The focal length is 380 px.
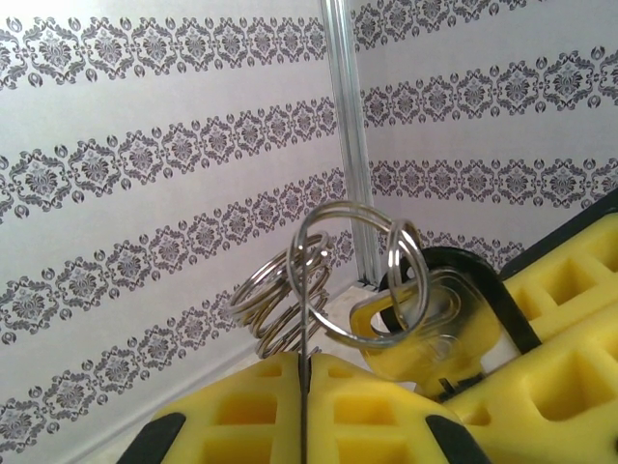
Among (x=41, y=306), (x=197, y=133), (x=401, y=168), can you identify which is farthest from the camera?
(x=401, y=168)

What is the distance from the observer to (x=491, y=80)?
54.1cm

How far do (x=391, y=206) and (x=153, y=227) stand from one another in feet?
1.464

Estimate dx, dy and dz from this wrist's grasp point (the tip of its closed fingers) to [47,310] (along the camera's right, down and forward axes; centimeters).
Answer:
(-30.9, 5.7, 36.1)

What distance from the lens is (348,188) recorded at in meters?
0.781

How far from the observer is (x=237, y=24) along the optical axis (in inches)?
22.57

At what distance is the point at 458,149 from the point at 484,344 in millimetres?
608

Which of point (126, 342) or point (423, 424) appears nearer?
point (423, 424)

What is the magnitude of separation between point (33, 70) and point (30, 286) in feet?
0.805

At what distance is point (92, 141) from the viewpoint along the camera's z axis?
18.27 inches

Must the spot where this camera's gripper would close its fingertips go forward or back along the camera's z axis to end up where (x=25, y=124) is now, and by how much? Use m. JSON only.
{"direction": "forward", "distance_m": 0.324}

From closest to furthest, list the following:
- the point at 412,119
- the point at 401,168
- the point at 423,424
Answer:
the point at 423,424
the point at 412,119
the point at 401,168

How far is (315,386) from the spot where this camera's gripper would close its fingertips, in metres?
0.020

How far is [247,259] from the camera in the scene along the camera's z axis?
64.1cm

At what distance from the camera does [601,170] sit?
484 millimetres

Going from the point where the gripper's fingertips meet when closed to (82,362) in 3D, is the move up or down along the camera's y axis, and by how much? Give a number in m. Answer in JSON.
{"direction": "down", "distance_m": 0.130}

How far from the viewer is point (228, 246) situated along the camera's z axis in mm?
613

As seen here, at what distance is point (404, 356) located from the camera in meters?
0.072

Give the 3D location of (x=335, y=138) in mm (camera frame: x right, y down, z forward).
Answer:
(65, -188, 743)

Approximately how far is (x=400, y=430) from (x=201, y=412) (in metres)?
0.033

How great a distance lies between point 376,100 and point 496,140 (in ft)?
0.749

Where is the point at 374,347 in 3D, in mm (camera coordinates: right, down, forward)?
(13, 20, 69)

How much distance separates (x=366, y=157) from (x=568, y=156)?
0.341 meters

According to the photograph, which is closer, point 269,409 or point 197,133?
point 269,409

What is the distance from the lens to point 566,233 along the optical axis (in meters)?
0.080

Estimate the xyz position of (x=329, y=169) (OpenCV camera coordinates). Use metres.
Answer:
(0.053, -0.128, 0.742)

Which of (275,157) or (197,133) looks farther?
(275,157)
